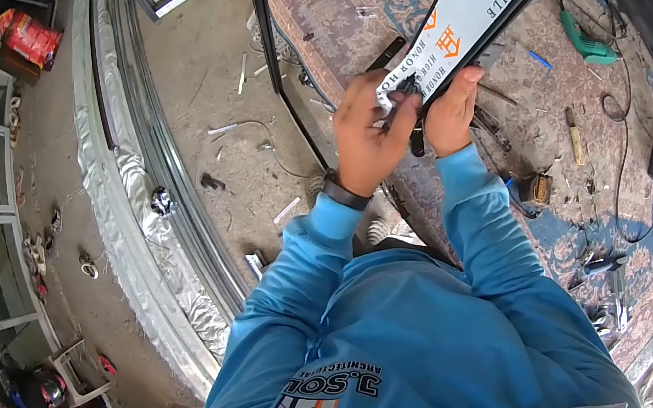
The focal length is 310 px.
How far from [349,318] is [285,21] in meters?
0.712

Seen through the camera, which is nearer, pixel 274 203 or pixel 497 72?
pixel 497 72

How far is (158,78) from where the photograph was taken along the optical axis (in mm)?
1525

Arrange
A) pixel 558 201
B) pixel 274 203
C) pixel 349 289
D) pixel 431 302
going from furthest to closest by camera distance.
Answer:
pixel 274 203 > pixel 558 201 > pixel 349 289 > pixel 431 302

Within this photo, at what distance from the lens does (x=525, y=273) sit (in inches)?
12.44

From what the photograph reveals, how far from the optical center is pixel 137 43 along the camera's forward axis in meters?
1.556

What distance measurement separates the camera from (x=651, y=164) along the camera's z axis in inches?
22.52

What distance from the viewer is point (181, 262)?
4.752 feet

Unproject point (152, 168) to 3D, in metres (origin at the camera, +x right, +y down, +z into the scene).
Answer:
(-0.982, -0.183, 1.505)

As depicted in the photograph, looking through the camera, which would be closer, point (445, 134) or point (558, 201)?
point (445, 134)

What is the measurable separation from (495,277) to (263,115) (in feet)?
4.388

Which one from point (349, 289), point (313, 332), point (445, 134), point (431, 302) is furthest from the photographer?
point (349, 289)

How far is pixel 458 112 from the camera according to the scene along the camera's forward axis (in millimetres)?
285

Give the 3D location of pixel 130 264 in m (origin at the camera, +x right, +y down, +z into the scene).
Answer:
(-1.135, 0.346, 1.458)

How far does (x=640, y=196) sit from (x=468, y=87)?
0.929 metres

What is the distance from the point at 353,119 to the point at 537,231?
60.1 centimetres

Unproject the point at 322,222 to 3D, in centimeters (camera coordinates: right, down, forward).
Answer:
(-0.5, 2.2, 37.1)

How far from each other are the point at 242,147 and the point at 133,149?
2.294 ft

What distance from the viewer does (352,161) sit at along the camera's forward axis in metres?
0.342

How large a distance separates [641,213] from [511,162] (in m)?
0.594

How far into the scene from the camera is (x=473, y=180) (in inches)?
12.94

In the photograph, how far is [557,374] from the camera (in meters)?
0.165

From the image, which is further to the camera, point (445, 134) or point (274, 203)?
point (274, 203)
